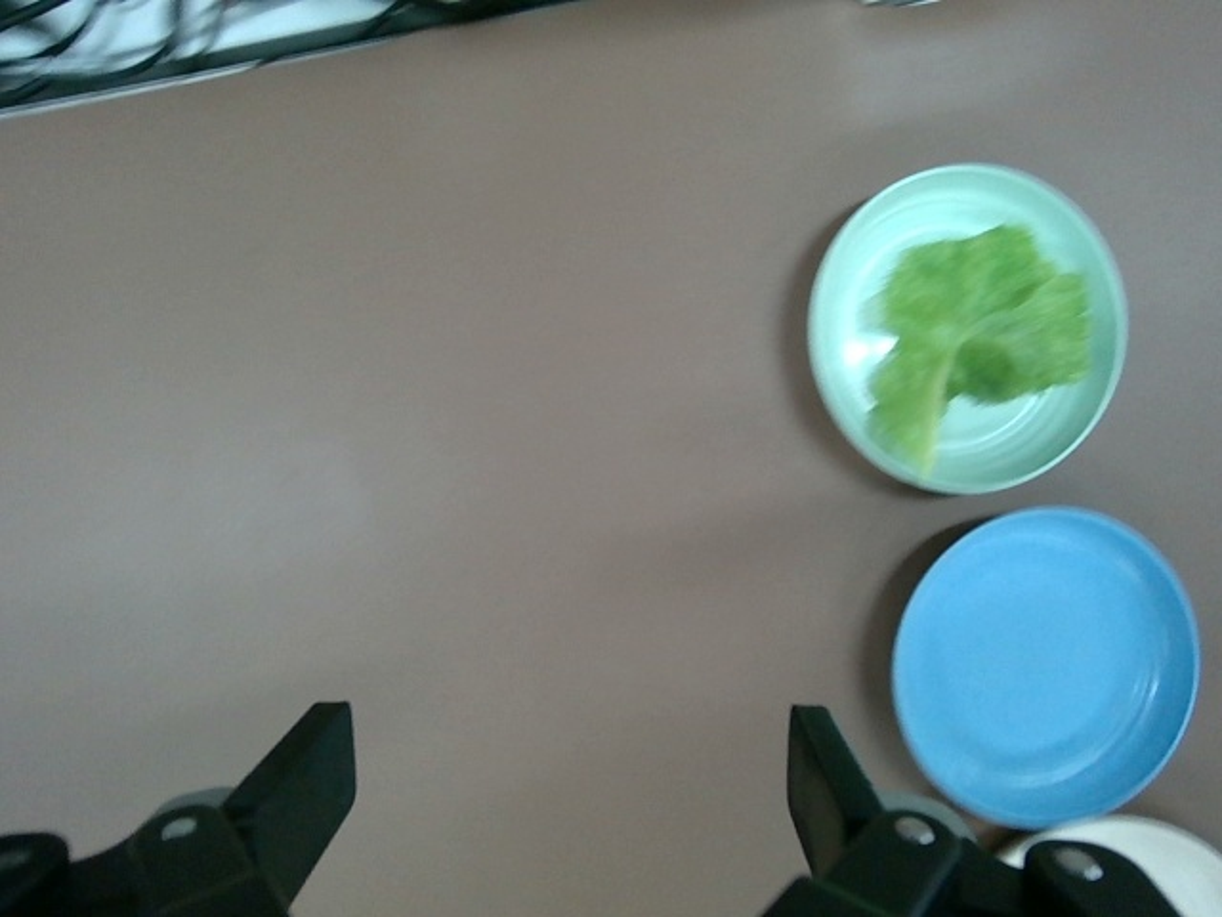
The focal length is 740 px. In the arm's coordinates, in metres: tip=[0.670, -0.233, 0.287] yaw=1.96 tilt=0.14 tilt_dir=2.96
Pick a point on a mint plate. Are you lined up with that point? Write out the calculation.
Mint plate: pixel (842, 363)
Spot straight below the gripper: (567, 580)
Offset right in the image ≈ 0.171 m
Offset up in the image ≈ 0.131 m
Image right, in the arm's axes = (cos(yaw), sin(yaw)) = (cos(1.96), sin(1.96)) = (-0.379, 0.925)
Image up, in the arm's axes = (-sin(yaw), cos(yaw)) = (-0.925, -0.379)
Move = offset right × image right + offset up × image up = 0.171 × (-0.379, 0.925) + 0.131 × (-0.925, -0.379) = (-0.186, 0.109) m
Target = tip + move = (0.670, -0.233) + (-0.186, 0.109) = (0.484, -0.124) m
Length of the move = √((-0.186)² + 0.109²) = 0.216 m
Lined up (within 0.02 m)? 0.216 ≥ 0.02, so no
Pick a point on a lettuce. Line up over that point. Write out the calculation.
Lettuce: pixel (974, 323)
Spot straight below the gripper: (567, 580)
Offset right in the image ≈ 0.252 m
Offset up in the image ≈ 0.154 m
Image right, in the arm's axes = (cos(yaw), sin(yaw)) = (cos(1.96), sin(1.96)) = (-0.379, 0.925)
Image up, in the arm's axes = (-sin(yaw), cos(yaw)) = (-0.925, -0.379)
Move = offset right × image right + offset up × image up = 0.252 × (-0.379, 0.925) + 0.154 × (-0.925, -0.379) = (-0.238, 0.175) m
Target = tip + move = (0.670, -0.233) + (-0.238, 0.175) = (0.432, -0.058) m
Length of the move = √((-0.238)² + 0.175²) = 0.295 m
Lined up already (within 0.02 m)? 0.295 ≥ 0.02, so no
